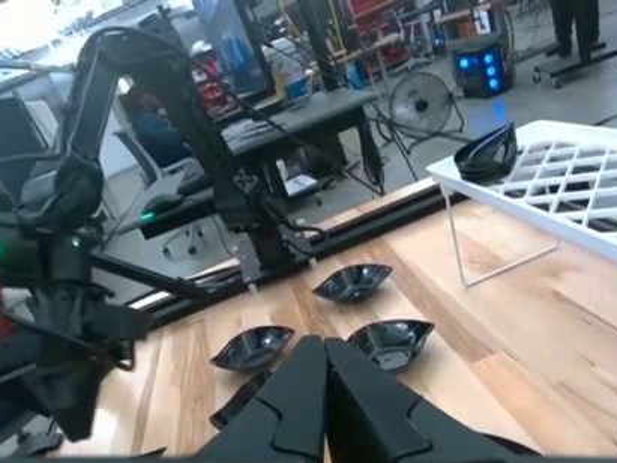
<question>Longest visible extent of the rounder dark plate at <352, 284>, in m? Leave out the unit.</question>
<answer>0.100</answer>
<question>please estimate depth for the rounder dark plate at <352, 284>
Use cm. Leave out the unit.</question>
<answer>66.6</answer>
